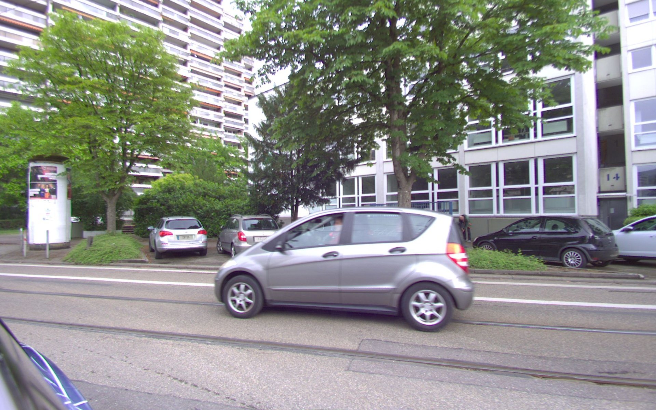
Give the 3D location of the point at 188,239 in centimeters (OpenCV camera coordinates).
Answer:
(-472, 122, 1200)

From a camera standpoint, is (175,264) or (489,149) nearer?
(175,264)

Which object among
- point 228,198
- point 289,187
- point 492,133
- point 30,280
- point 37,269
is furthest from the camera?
point 228,198

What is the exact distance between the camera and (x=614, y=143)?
26.4 m

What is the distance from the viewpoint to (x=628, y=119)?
20073 mm

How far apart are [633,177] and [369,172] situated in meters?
15.4

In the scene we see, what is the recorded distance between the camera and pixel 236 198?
2159 cm

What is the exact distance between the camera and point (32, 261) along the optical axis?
12.2 meters

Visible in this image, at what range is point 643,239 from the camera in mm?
9420

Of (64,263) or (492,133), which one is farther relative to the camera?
(492,133)

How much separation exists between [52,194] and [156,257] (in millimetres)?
7534

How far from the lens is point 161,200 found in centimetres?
2034

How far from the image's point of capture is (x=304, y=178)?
15.6 metres

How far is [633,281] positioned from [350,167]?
38.4 ft

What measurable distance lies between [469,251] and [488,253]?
215mm

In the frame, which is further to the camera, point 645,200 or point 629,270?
point 645,200

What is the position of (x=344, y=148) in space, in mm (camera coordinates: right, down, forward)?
(1105, -2668, 17020)

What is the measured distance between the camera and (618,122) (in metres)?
21.0

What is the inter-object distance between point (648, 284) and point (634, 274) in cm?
59

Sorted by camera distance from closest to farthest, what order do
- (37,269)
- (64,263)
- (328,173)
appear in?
(37,269) < (64,263) < (328,173)

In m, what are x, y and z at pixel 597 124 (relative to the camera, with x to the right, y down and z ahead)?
(17.50, -4.90, 21.77)

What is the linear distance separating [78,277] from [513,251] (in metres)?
9.61

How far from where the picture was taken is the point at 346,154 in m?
15.0
